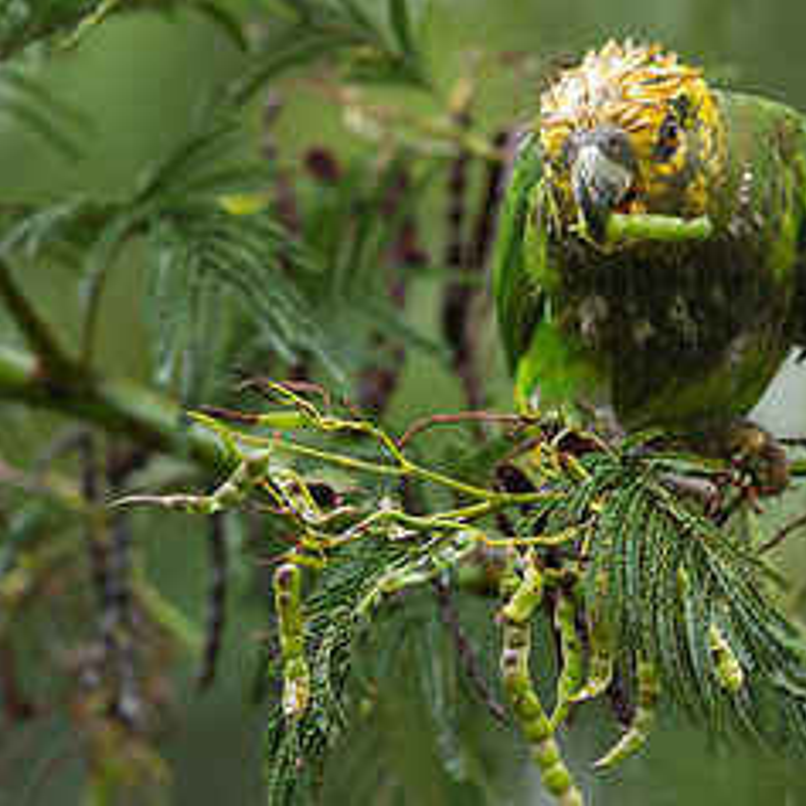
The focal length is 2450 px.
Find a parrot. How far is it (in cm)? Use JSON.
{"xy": [658, 249], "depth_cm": 97.1}
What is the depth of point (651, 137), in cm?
92.6
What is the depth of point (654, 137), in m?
0.93
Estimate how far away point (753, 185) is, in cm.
99.4
